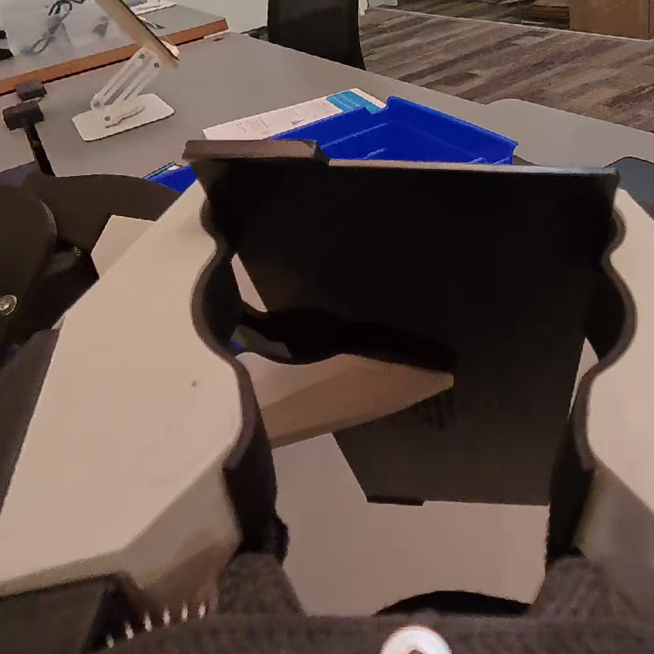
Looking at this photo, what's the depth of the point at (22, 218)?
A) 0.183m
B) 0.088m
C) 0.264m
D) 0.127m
A
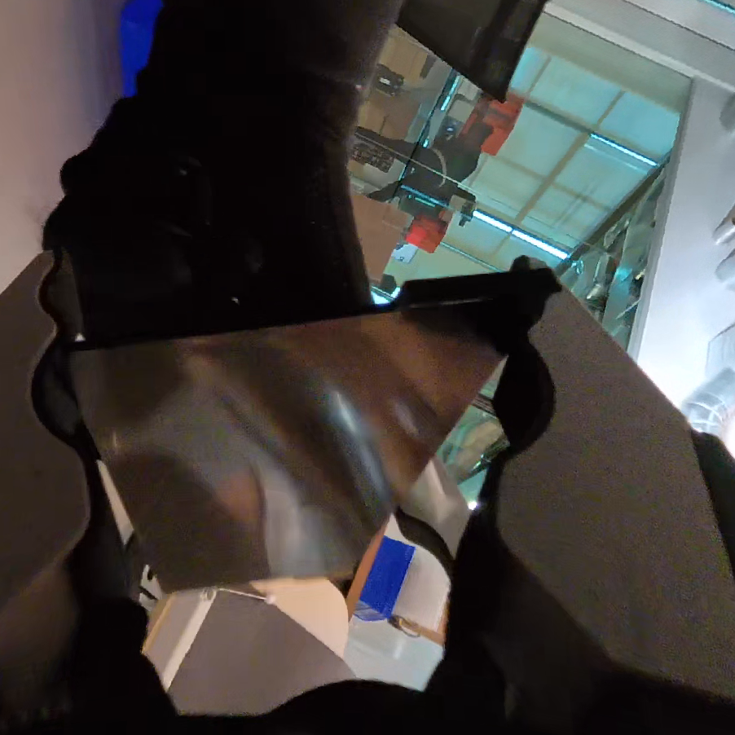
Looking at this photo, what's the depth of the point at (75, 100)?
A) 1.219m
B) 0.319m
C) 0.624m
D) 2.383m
B
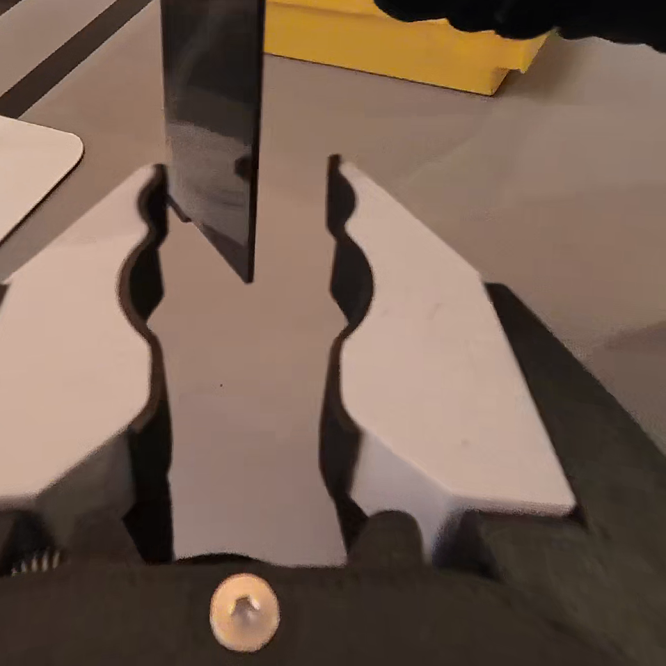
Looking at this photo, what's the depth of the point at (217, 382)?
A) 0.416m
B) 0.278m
B
